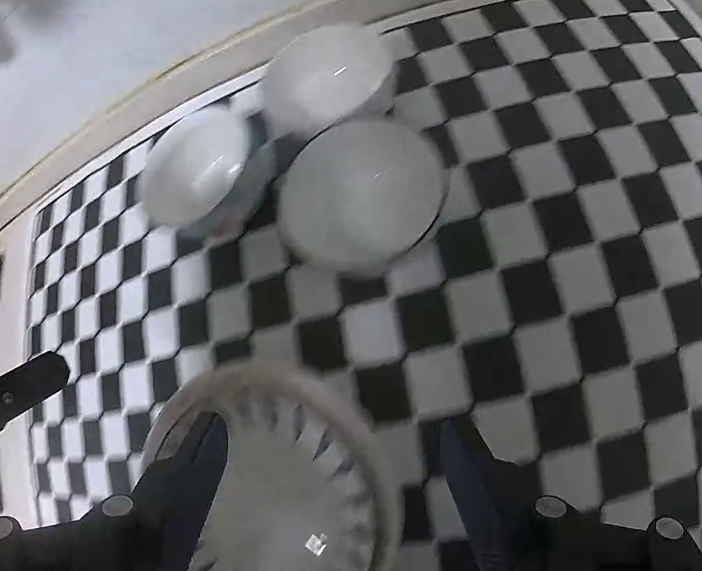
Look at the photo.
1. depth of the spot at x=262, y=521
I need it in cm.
around 26.9 cm
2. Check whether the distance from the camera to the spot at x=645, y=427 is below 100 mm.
nope
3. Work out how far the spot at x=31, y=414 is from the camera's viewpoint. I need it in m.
around 0.414 m
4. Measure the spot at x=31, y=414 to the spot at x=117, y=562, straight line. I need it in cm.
around 51.2 cm
